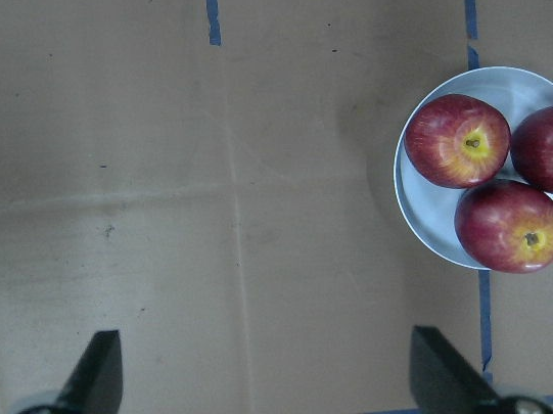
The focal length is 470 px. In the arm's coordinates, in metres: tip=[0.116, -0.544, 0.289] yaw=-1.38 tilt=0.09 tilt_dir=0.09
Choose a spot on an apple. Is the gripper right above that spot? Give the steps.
Apple: at (458, 135)
Spot straight below the gripper: (240, 227)
Offset right in the image ≈ 0.171 m
Offset up in the image ≈ 0.079 m
Image right, in the arm's axes = (cos(yaw), sin(yaw)) = (cos(-1.38), sin(-1.38)) = (0.190, -0.982)
Image up, in the arm's axes = (-sin(yaw), cos(yaw)) = (0.982, 0.190)
Move = offset right × image right + offset up × image up = 0.171 × (0.190, -0.982) + 0.079 × (0.982, 0.190) = (0.110, -0.153) m
Target = tip + move = (0.116, -0.544) + (0.110, -0.153) = (0.226, -0.697) m
Length of the move = √(0.110² + (-0.153)²) = 0.188 m
Lined up (within 0.02 m)? 0.188 ≥ 0.02, so no
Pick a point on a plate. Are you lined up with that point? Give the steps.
Plate: at (515, 91)
Spot straight below the gripper: (240, 227)
Offset right in the image ≈ 0.251 m
Offset up in the image ≈ 0.121 m
Image right, in the arm's axes = (cos(yaw), sin(yaw)) = (cos(-1.38), sin(-1.38)) = (0.190, -0.982)
Image up, in the arm's axes = (-sin(yaw), cos(yaw)) = (0.982, 0.190)
Move = offset right × image right + offset up × image up = 0.251 × (0.190, -0.982) + 0.121 × (0.982, 0.190) = (0.167, -0.223) m
Target = tip + move = (0.116, -0.544) + (0.167, -0.223) = (0.283, -0.767) m
Length of the move = √(0.167² + (-0.223)²) = 0.279 m
Lined up (within 0.02 m)? 0.279 ≥ 0.02, so no
